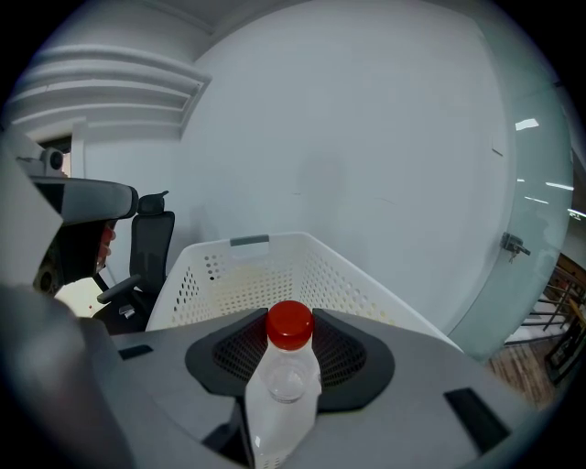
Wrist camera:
the spot at <368, 350> z-depth	5 cm
the spot at <257, 217> distance from viewpoint	89 cm
which nearer the spot at <411, 251> vs the red cap	the red cap
the white basket at <274, 267> z-depth	31 cm
